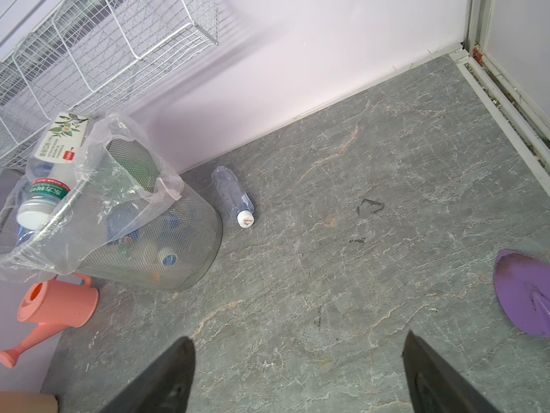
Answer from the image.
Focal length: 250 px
Hand placement for shoving the white cap located at (36,211) toward the gripper: left or right side of it, from the camera's view?
Answer:
Left.
For someone standing behind the camera and looking the same way, is the purple trowel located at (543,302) to their right or left?
Answer:
Right.
If you counted objects on each side of the photo's vertical midline, which side's count, left or right, would include the purple trowel?
Answer:
Right.
Would a small rightward shift of the gripper, as seen by the wrist camera, take it away from or toward the white cap located at (36,211)?
Answer:
Away from.
